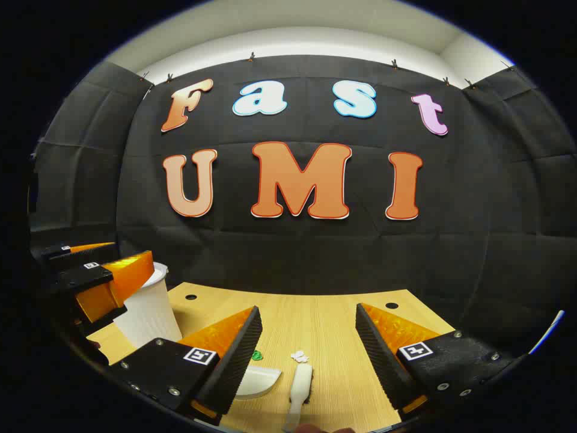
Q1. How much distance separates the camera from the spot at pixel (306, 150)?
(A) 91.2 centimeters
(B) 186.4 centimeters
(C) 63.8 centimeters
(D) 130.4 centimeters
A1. C

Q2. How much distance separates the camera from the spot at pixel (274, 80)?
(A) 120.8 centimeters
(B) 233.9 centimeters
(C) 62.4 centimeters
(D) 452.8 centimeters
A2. C

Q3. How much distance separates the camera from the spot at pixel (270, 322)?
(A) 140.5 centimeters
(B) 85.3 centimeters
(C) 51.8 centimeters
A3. C

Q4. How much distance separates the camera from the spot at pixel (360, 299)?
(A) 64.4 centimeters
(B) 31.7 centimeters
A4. A

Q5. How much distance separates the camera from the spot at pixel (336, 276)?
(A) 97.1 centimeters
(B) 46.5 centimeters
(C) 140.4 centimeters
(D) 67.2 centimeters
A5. D

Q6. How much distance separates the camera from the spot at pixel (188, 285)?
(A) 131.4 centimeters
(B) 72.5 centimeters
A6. B

